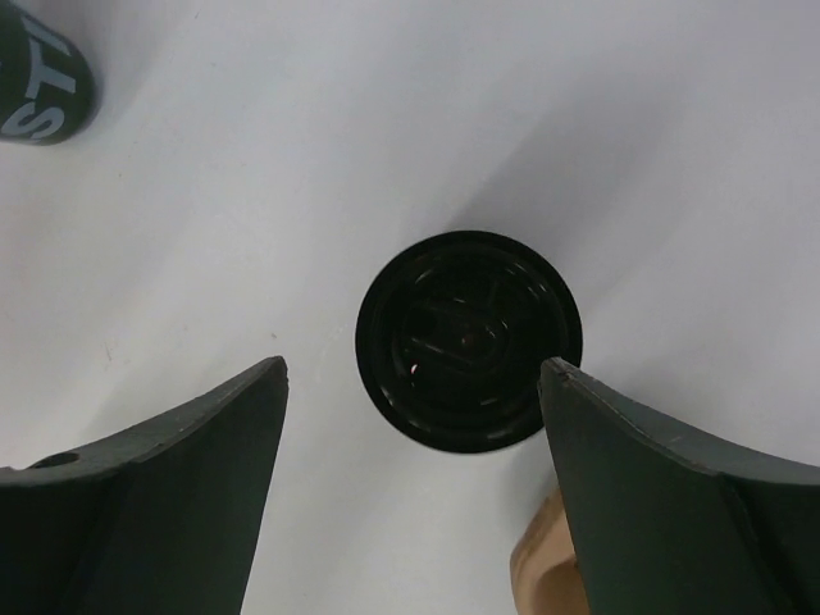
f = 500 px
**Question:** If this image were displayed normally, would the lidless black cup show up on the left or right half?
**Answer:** left

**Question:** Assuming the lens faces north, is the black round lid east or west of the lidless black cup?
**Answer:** east

